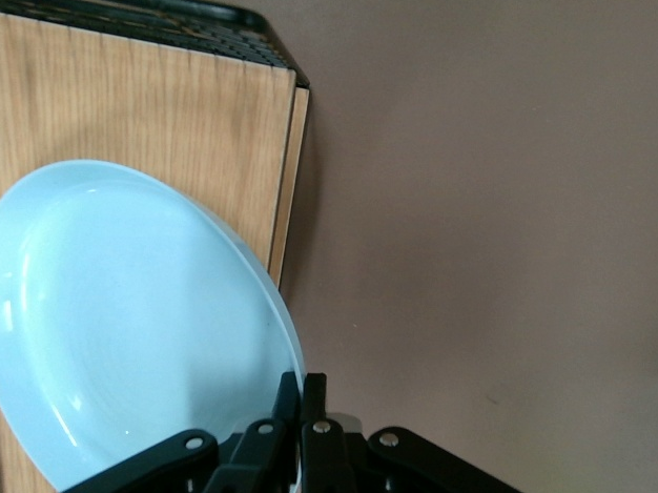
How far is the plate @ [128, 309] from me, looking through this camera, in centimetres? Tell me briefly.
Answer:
The distance between the lens and the plate @ [128, 309] is 17.0 cm.
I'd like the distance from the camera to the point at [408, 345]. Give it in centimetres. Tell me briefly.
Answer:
From the viewpoint of this photo, the point at [408, 345] is 41.7 cm away.
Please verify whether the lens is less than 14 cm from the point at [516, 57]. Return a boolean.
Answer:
false
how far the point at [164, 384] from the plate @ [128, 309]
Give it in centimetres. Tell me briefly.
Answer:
The actual distance between the point at [164, 384] and the plate @ [128, 309] is close to 3.5 cm.
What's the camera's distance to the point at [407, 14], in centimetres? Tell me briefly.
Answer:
The camera sees the point at [407, 14] at a depth of 31.6 cm.
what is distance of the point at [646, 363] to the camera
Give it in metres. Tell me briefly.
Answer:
Along the camera's viewing axis, the point at [646, 363] is 0.420 m out.
